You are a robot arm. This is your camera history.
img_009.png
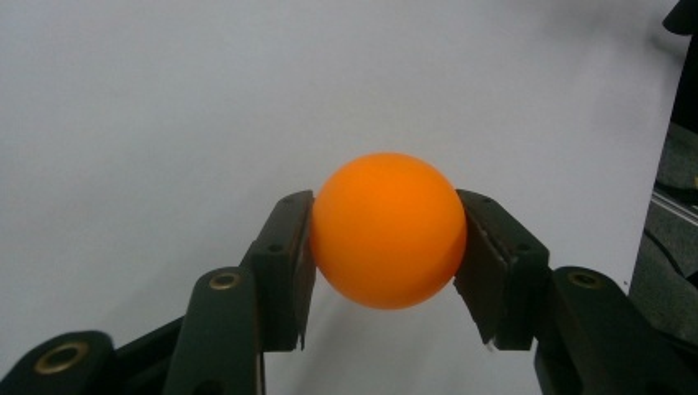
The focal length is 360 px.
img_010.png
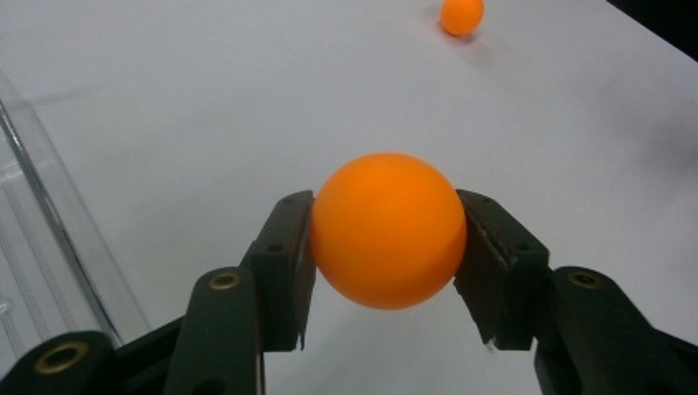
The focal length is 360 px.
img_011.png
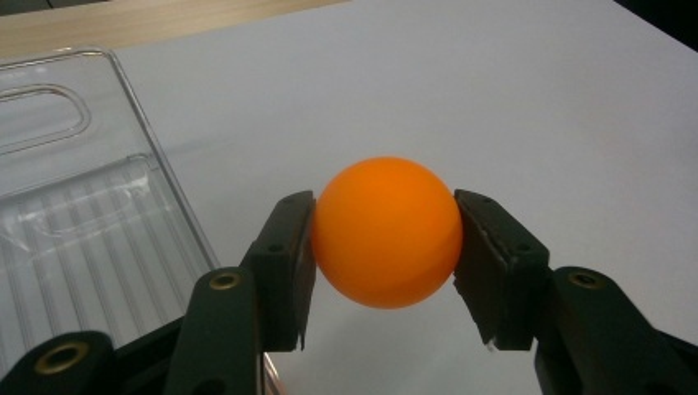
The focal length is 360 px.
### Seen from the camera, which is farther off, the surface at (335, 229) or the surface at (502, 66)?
surface at (502, 66)

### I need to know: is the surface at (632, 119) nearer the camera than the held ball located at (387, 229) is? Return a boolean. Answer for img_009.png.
False

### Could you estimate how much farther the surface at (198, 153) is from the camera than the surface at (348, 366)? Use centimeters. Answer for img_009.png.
3.8

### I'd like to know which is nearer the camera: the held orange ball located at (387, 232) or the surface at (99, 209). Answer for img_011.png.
held orange ball located at (387, 232)

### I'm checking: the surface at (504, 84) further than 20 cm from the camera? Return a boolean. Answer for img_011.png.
True

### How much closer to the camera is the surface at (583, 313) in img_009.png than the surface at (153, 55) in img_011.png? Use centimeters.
21.1

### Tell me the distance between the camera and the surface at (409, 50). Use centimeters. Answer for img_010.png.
32.5

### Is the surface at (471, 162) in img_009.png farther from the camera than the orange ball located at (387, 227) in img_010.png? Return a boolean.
True

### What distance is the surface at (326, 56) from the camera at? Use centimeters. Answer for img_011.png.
30.3

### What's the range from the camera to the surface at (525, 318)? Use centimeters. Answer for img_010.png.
6.5

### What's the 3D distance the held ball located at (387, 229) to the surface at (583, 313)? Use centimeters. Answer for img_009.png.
3.4

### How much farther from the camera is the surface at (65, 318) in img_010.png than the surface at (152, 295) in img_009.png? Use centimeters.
3.5

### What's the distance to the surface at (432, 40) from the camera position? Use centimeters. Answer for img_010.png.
33.9

